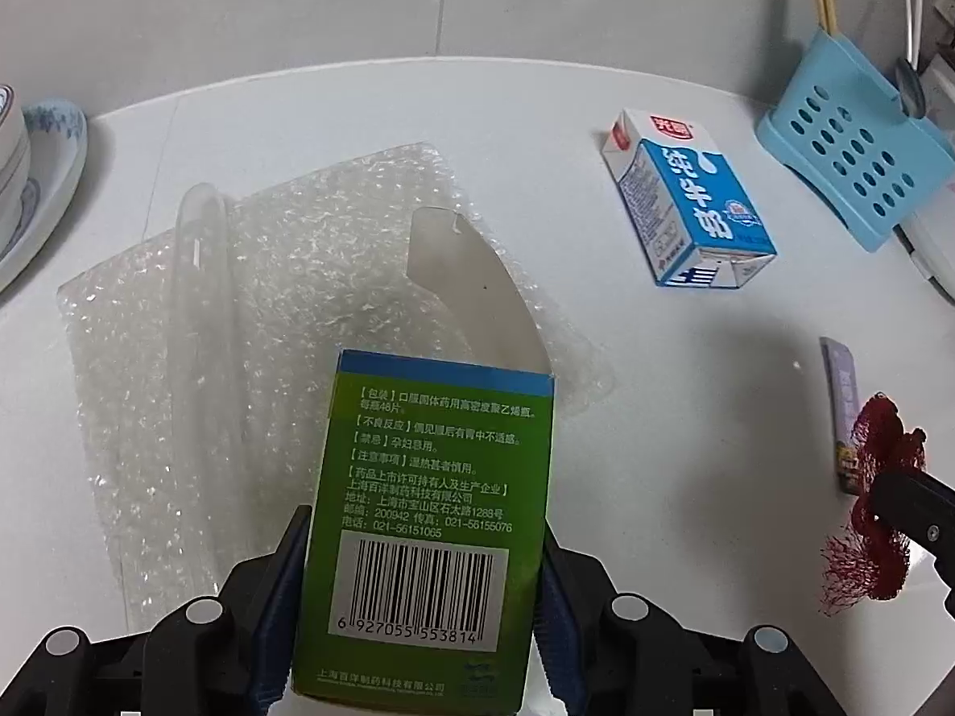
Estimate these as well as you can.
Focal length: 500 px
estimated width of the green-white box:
45 millimetres.
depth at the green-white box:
93 millimetres.
